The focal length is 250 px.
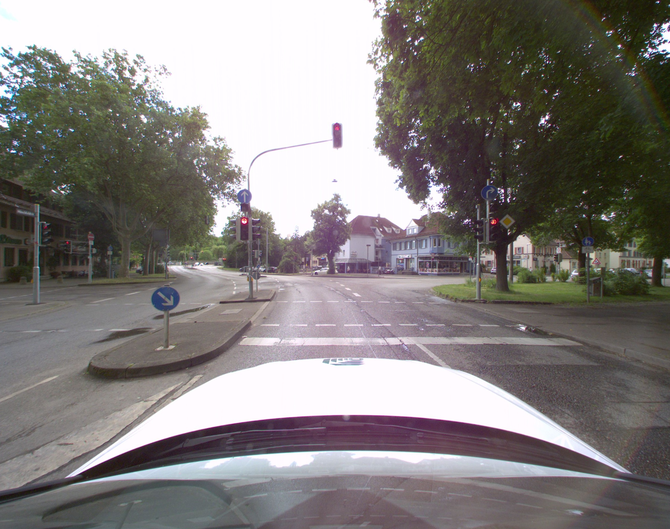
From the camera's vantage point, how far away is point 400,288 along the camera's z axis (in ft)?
57.3

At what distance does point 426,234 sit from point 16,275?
4938 cm

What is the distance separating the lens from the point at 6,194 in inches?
915

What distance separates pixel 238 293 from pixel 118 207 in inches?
987

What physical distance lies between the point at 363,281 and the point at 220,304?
50.5 ft

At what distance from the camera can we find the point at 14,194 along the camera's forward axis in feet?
74.5

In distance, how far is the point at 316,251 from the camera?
1550 inches

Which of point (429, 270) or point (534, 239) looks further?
point (429, 270)

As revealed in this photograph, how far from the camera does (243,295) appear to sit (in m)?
11.9

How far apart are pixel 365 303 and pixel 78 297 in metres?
14.9

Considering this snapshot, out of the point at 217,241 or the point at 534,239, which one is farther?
the point at 217,241

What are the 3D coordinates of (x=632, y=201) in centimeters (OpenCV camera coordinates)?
(1688, -348, 1447)

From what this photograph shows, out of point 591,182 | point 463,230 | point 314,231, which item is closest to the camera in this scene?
point 591,182

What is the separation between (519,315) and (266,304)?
838cm

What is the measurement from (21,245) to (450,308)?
35.2 m

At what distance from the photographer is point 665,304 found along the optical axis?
1068 centimetres

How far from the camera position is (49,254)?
26.1 metres

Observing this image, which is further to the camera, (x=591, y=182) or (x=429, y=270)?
(x=429, y=270)

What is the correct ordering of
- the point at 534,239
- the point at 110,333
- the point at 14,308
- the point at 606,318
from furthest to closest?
the point at 534,239
the point at 14,308
the point at 606,318
the point at 110,333

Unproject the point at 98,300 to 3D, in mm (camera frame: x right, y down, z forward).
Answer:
(-11658, 1759, 12092)

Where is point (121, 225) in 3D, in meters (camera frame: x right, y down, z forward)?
(-19.72, -3.30, 22.62)

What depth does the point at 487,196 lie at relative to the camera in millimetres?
9958

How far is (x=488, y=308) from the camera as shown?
8.91 meters
